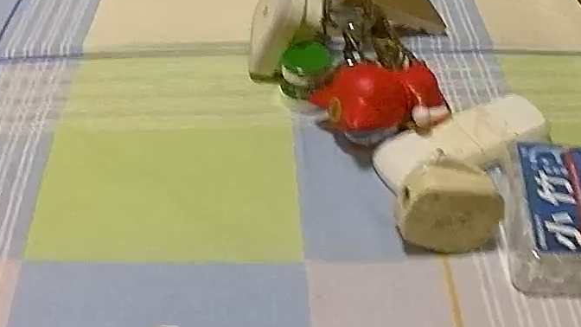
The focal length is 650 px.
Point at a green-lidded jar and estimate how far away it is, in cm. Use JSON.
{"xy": [308, 64], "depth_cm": 37.4}
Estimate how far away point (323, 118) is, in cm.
38.7
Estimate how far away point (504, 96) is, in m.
0.423
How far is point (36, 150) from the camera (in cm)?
34.3
